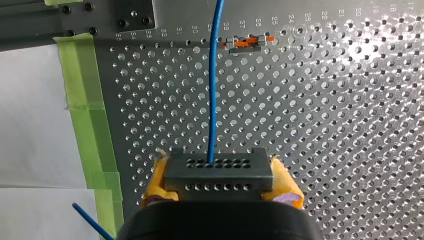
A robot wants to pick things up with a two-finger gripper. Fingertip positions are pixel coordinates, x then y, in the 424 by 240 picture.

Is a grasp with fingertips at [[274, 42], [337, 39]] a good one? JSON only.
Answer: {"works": false, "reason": "finger_hits_object"}

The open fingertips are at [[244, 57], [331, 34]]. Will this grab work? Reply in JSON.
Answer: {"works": false, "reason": "slips"}

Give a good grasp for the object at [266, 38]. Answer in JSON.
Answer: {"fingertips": [[248, 24], [250, 60]]}

